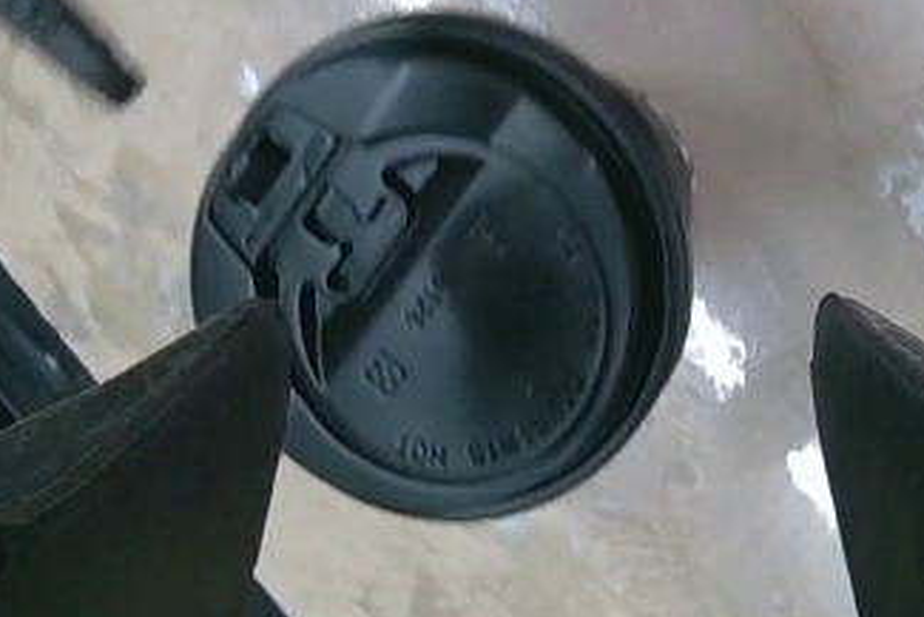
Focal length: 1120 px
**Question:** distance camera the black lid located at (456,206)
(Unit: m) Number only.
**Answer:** 0.183

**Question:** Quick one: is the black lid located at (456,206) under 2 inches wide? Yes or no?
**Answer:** No.

